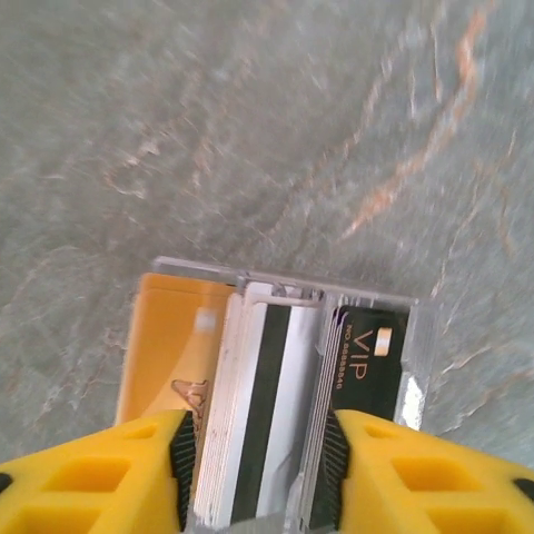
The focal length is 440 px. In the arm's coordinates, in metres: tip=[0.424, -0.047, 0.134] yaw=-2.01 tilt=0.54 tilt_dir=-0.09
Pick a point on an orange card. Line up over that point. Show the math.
Orange card: at (164, 345)
Where the gripper would land: (302, 366)
Gap right in the picture ~ -0.051 m
Gap up in the picture ~ 0.009 m
Picture right, in the arm's axes = (cos(yaw), sin(yaw)) = (cos(-2.01), sin(-2.01)) = (-0.425, -0.905)
Picture up, in the arm's axes = (-sin(yaw), cos(yaw)) = (0.905, -0.425)
Move = gap right * picture right + gap up * picture up = -0.051 * (-0.425, -0.905) + 0.009 * (0.905, -0.425) = (0.030, 0.042) m
Goal = tip + move = (0.424, -0.047) + (0.030, 0.042) = (0.454, -0.005) m
Length of the move = sqrt(0.030**2 + 0.042**2) = 0.052 m
Lined up already (within 0.02 m)? 0.052 >= 0.02, so no
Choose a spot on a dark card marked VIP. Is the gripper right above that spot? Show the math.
Dark card marked VIP: at (371, 356)
Where the gripper would land: (302, 366)
Gap right in the picture ~ 0.026 m
Gap up in the picture ~ 0.002 m
Picture right, in the arm's axes = (cos(yaw), sin(yaw)) = (cos(-2.01), sin(-2.01)) = (-0.425, -0.905)
Picture up, in the arm's axes = (-sin(yaw), cos(yaw)) = (0.905, -0.425)
Move = gap right * picture right + gap up * picture up = 0.026 * (-0.425, -0.905) + 0.002 * (0.905, -0.425) = (-0.009, -0.024) m
Goal = tip + move = (0.424, -0.047) + (-0.009, -0.024) = (0.415, -0.071) m
Length of the move = sqrt((-0.009)**2 + (-0.024)**2) = 0.026 m
Lined up (within 0.02 m)? 0.026 >= 0.02, so no
